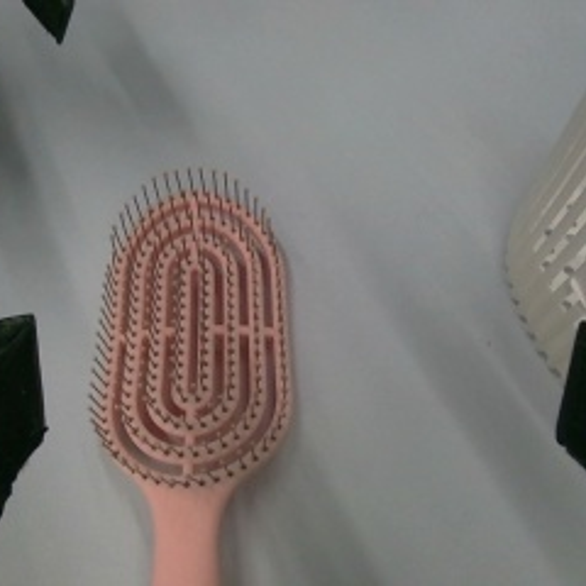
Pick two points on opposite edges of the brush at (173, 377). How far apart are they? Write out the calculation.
True size ≈ 7.5 cm
Edges: (96, 377), (289, 377)
Size in the image = 289 - 96 = 193 px
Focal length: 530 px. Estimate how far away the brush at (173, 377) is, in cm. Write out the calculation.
Distance = focal length · true size / size in the image = 530 · 7.5 / 193 = 20.6 cm
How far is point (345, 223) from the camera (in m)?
0.239
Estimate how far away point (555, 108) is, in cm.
26.7
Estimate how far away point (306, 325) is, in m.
0.216
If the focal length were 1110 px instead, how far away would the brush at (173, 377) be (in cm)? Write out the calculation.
Distance = focal length · true size / size in the image = 1110 · 7.5 / 193 = 43.1 cm
